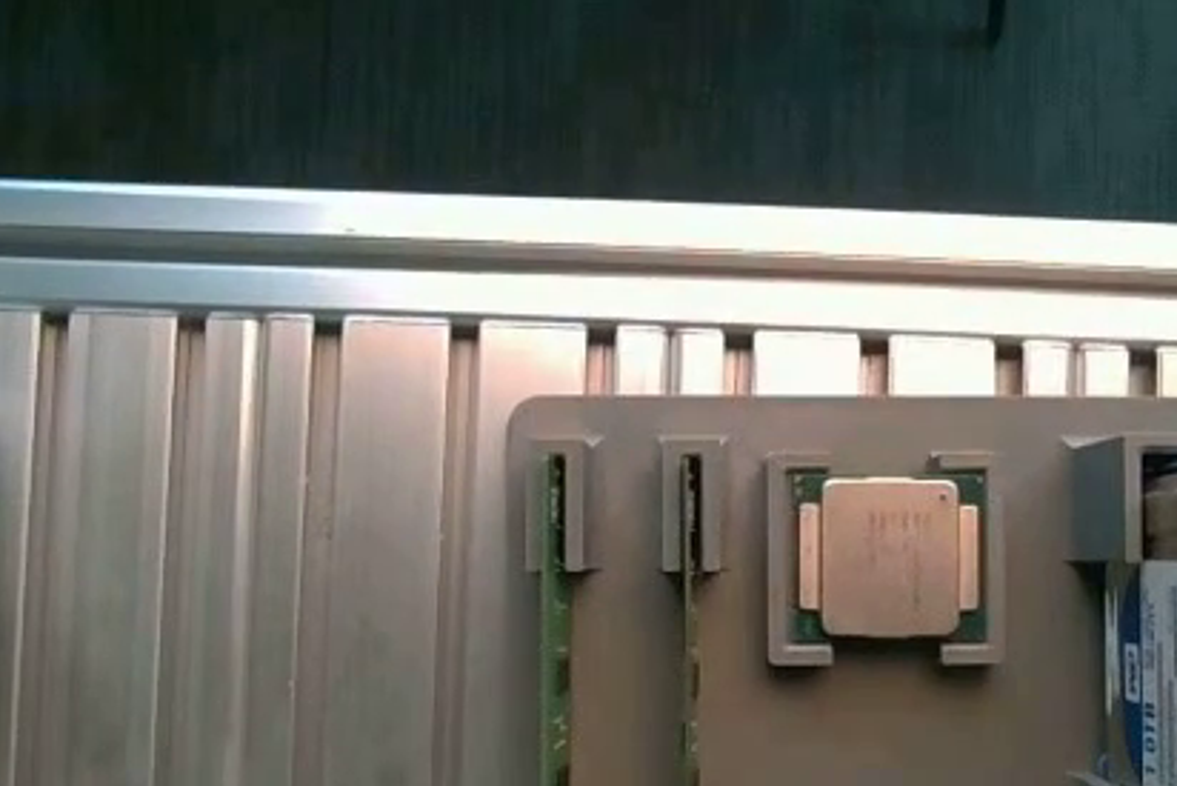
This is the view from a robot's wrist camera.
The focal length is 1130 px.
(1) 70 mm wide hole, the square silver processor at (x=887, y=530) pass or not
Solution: Yes.
